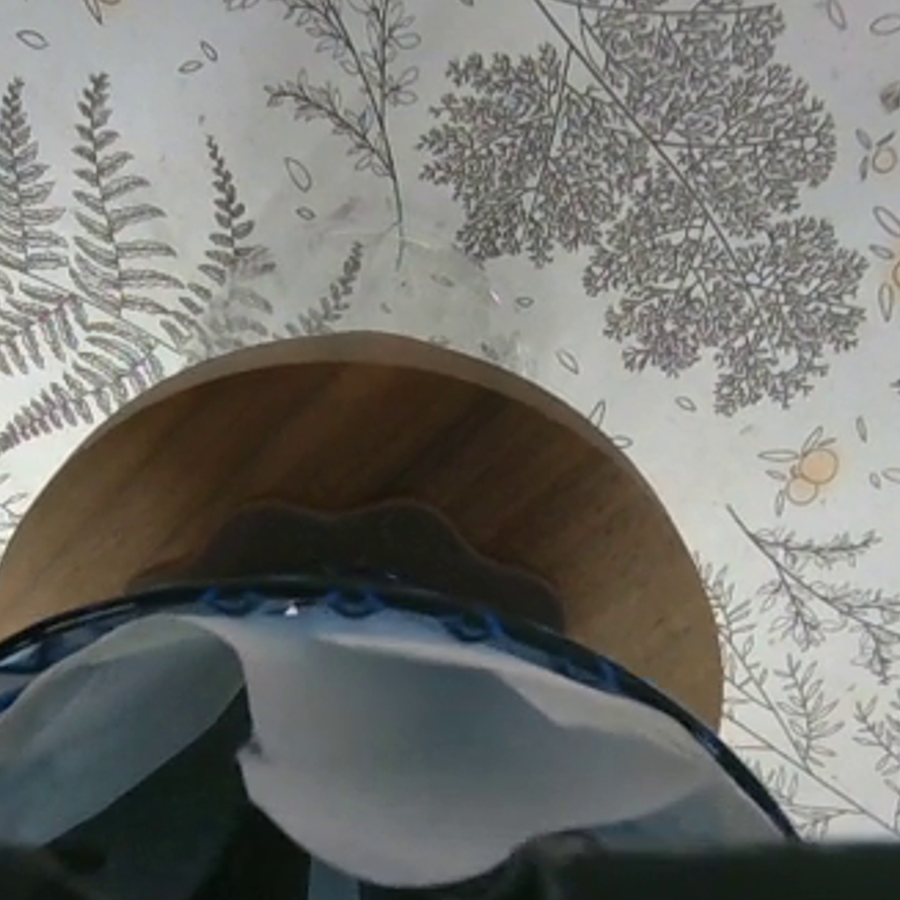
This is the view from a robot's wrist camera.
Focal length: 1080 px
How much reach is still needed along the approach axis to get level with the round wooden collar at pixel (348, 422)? ~10 mm
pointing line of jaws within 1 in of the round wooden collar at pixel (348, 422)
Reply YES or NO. NO
